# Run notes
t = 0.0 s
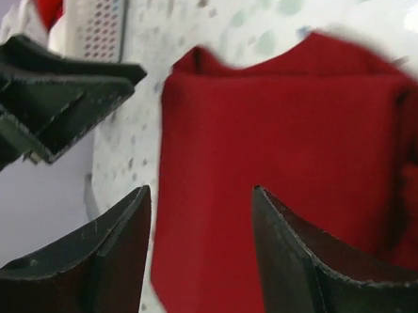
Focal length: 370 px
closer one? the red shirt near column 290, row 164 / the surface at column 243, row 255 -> red shirt near column 290, row 164
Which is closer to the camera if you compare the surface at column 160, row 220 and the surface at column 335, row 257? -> surface at column 335, row 257
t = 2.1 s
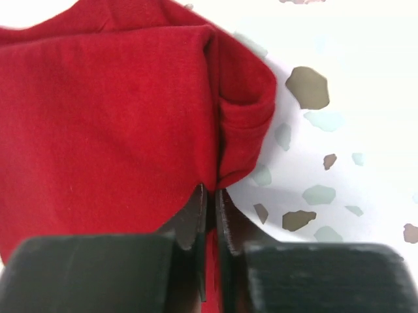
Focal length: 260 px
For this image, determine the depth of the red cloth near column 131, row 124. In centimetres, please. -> 14.0
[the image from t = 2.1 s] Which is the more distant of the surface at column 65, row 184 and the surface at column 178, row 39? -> surface at column 65, row 184
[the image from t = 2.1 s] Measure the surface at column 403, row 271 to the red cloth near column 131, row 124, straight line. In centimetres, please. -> 13.3
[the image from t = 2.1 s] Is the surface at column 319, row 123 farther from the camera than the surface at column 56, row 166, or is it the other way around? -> surface at column 56, row 166
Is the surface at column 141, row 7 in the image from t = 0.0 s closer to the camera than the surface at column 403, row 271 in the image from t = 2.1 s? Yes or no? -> No.
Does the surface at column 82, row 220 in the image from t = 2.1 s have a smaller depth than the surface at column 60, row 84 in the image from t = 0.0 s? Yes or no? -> Yes.
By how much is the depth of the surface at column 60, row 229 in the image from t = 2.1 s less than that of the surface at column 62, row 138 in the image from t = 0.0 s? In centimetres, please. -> 8.0
